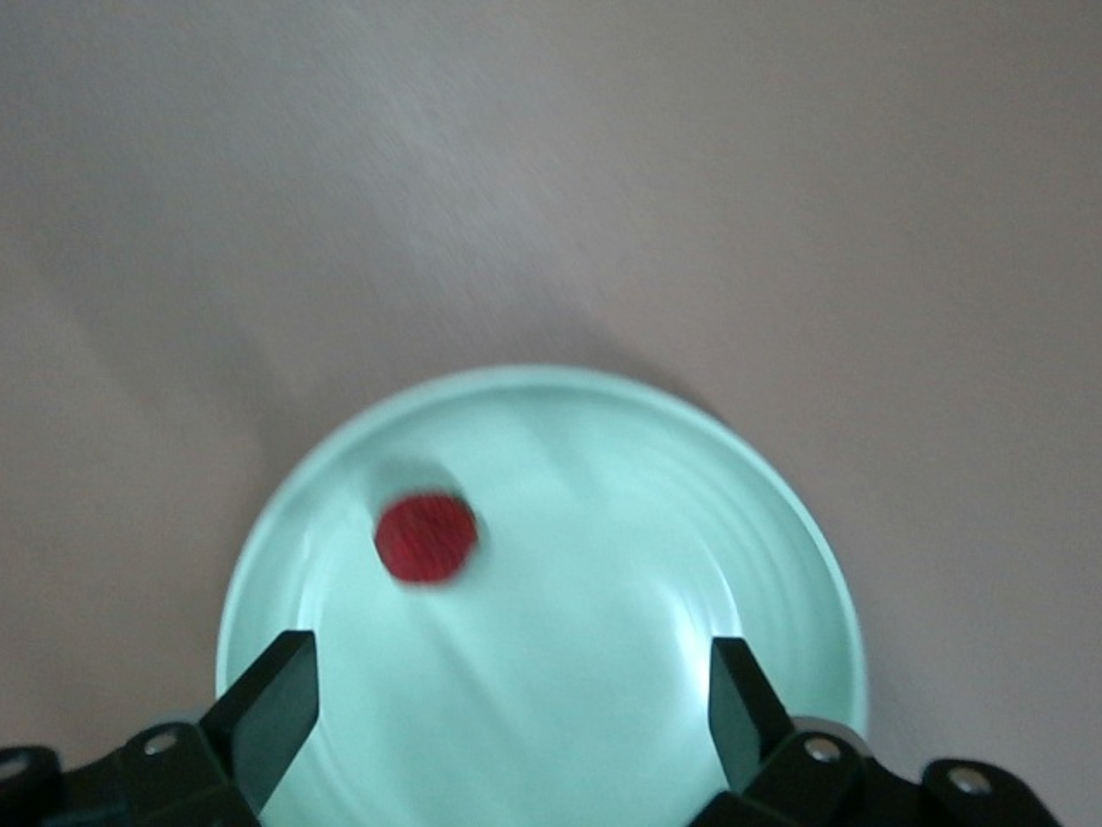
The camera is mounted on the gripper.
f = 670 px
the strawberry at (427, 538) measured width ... 30 millimetres
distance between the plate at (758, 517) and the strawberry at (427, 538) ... 103 millimetres
